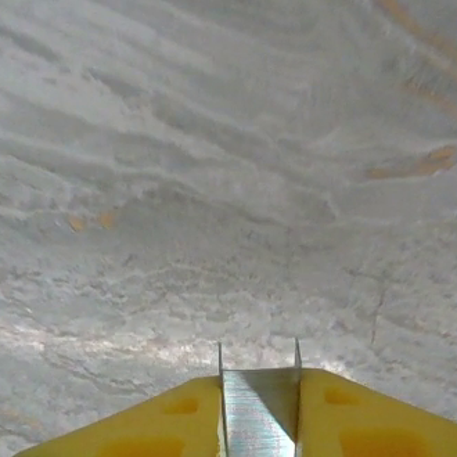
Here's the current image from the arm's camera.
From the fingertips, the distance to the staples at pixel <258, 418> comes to 0.3cm.
